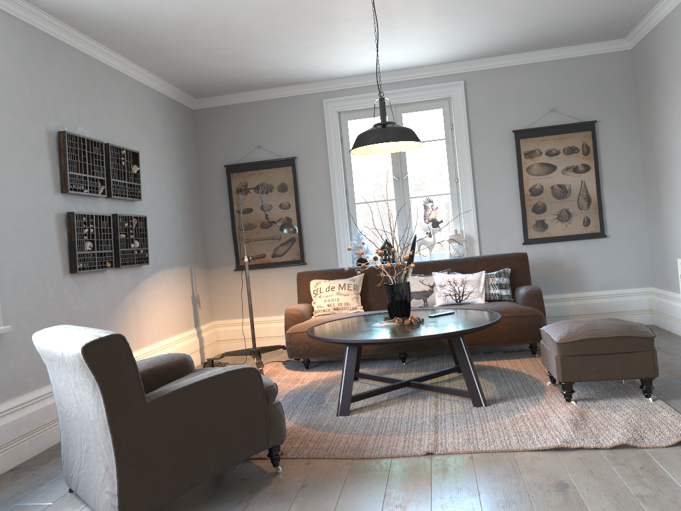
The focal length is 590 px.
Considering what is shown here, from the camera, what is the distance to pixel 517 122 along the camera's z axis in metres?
5.85

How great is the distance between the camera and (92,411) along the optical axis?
92.1 inches

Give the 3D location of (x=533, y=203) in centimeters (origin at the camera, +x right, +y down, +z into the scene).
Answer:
(190, -47, 581)

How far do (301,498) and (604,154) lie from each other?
469 centimetres

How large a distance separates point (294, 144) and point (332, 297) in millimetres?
1829

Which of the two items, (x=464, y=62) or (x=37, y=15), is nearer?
(x=37, y=15)

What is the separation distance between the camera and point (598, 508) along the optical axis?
7.07ft

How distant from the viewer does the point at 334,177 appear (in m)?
6.13

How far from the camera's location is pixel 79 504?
2.65 m

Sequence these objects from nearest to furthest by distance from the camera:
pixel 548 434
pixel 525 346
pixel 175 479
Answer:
1. pixel 175 479
2. pixel 548 434
3. pixel 525 346

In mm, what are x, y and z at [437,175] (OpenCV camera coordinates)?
(996, -773, 6030)

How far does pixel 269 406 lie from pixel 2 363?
1667mm

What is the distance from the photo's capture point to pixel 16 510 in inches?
104

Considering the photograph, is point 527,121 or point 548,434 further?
point 527,121

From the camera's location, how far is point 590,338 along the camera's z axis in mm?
3287

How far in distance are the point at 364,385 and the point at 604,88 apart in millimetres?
3779

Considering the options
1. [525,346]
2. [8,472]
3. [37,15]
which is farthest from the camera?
[525,346]

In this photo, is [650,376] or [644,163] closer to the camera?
[650,376]

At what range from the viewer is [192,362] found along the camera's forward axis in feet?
10.4

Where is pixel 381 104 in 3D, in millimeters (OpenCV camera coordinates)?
(271, -973, 3911)

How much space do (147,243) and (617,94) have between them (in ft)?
15.1

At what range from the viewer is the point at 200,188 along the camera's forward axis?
20.9 ft

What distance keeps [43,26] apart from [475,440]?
12.2ft
